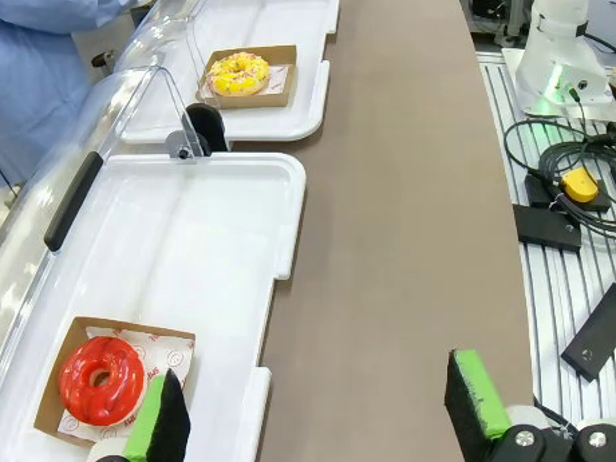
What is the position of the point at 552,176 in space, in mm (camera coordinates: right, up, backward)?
(453, 101, -819)

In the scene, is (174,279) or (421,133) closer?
(174,279)

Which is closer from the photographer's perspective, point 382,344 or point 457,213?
point 382,344

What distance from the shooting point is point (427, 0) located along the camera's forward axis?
0.98m

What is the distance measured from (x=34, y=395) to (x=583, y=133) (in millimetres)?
1014

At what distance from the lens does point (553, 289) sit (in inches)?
27.51

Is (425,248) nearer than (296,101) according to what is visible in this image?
Yes

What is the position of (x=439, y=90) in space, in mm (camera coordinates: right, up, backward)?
(218, 228, -753)

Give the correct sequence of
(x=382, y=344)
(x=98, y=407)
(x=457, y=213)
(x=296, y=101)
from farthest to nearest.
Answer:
1. (x=296, y=101)
2. (x=457, y=213)
3. (x=382, y=344)
4. (x=98, y=407)

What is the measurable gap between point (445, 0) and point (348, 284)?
2.605ft

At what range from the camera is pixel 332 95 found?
2.401 ft

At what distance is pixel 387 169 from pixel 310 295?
21.9cm

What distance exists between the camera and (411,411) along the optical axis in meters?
0.43

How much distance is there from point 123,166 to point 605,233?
0.79m

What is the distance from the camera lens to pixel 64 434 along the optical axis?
0.38m

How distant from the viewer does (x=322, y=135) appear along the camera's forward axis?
2.201 ft

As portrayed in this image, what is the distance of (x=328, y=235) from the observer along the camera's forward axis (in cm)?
56.0

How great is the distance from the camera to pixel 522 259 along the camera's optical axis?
28.75 inches

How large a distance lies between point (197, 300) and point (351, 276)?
0.17 m

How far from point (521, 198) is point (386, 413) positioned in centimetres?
54.3

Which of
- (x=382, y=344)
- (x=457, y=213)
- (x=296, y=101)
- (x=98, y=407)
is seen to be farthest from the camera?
(x=296, y=101)

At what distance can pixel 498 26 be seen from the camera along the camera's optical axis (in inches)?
98.65

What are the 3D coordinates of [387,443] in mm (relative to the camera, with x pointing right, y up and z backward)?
(76, -193, -411)
